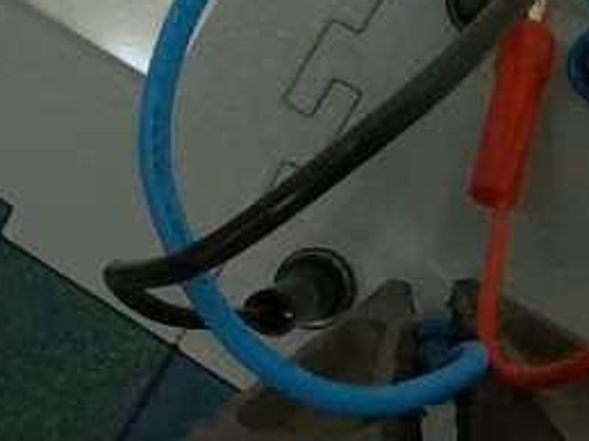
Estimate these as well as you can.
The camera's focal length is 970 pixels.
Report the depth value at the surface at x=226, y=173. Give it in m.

0.166 m.

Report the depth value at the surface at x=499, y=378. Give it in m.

0.105 m.

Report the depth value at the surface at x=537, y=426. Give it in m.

0.090 m.

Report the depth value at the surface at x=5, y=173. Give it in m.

0.173 m.

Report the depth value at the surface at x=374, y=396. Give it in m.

0.096 m.

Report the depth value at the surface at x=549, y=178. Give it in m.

0.156 m.

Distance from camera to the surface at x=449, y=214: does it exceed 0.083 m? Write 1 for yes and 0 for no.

1

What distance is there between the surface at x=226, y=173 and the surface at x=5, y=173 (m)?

0.039 m.

